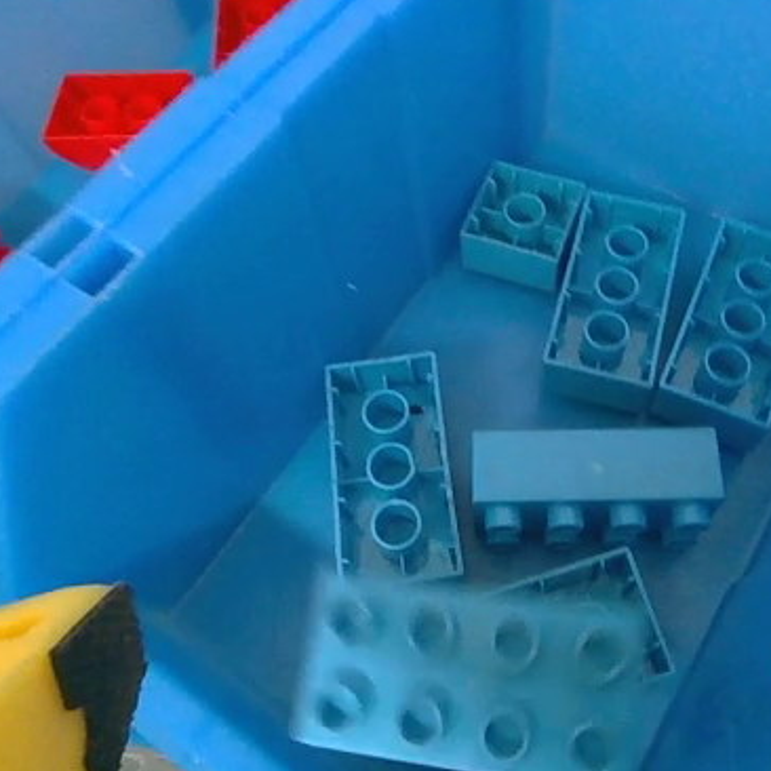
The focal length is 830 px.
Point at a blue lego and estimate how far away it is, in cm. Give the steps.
Pixel: (388, 437)
Edge pixels: (334, 478), (447, 463)
Size in the image = √((447 - 334)² + (478 - 463)²) = 114 px
Actual size ≈ 3.1 cm
Distance from the camera = focal length · actual size / size in the image = 830 · 3.1 / 114 = 22.6 cm
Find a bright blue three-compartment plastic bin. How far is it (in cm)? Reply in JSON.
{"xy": [571, 1], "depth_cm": 24.7}
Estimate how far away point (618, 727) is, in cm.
16.9
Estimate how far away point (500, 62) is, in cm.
24.2
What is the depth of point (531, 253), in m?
0.252
